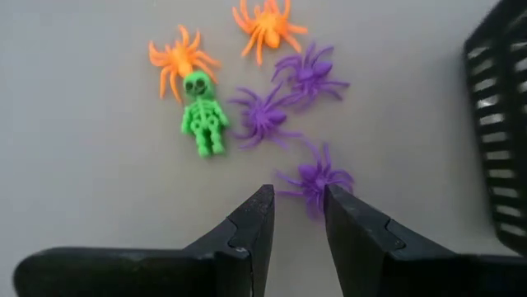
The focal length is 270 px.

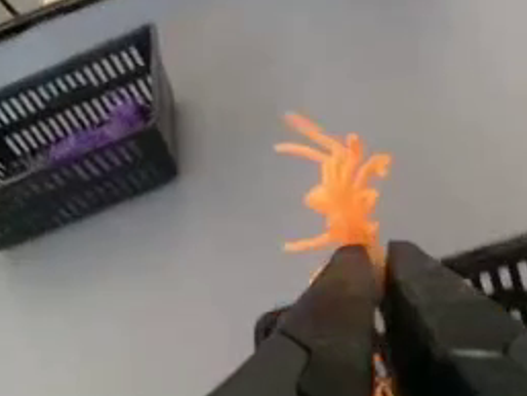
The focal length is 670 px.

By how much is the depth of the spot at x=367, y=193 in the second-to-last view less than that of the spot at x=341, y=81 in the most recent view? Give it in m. 0.288 metres
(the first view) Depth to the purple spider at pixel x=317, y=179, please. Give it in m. roughly 0.115 metres
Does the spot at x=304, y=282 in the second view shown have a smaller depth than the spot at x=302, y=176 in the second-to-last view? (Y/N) N
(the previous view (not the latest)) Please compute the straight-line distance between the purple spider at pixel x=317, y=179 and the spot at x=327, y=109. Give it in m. roughly 0.031 metres
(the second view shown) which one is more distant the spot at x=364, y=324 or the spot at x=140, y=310 the spot at x=140, y=310
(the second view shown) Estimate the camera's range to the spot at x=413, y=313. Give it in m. roughly 0.082 metres
